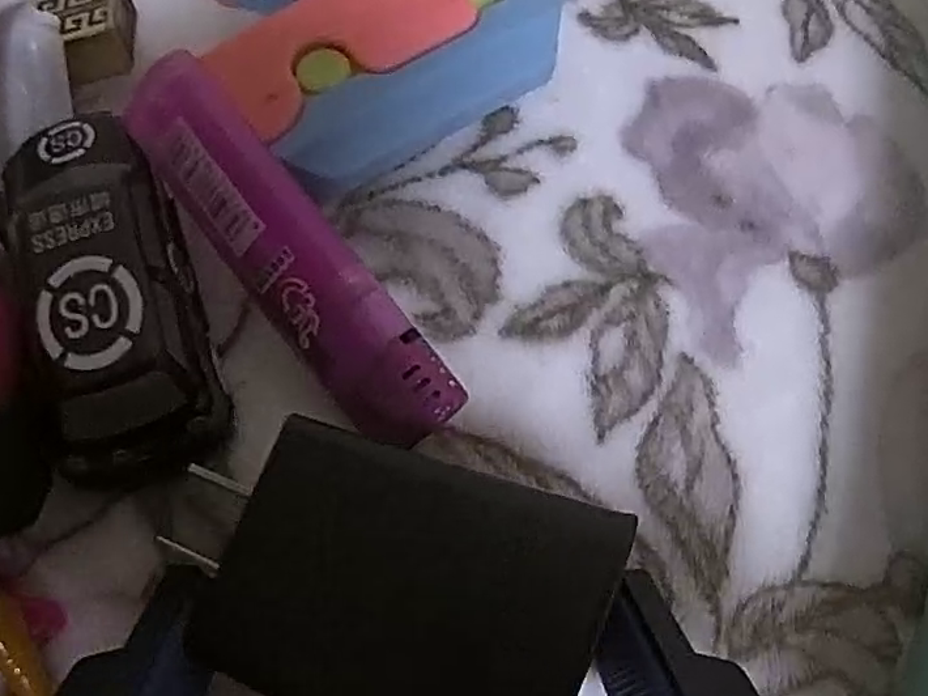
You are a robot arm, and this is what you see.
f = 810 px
Q1. Using screen coordinates where y increases downward, is the dy needed to move a cursor from the purple tube to the black plug adapter positive or negative?
A1. positive

Q2. To drag a selection box from the center of the purple tube to the center of the black plug adapter in top-origin pixel coordinates, would the y displacement be positive or negative?
A2. positive

